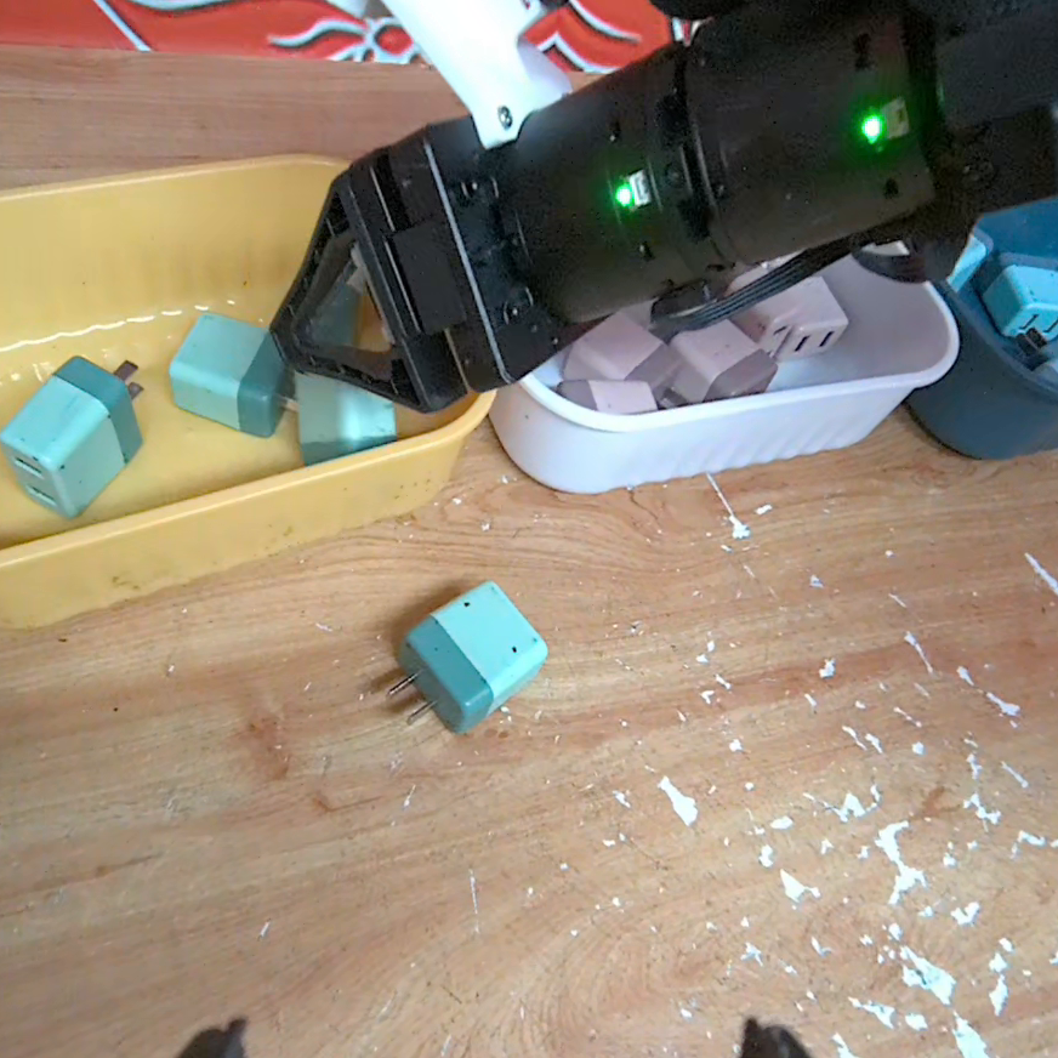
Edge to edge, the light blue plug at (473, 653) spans 49mm.
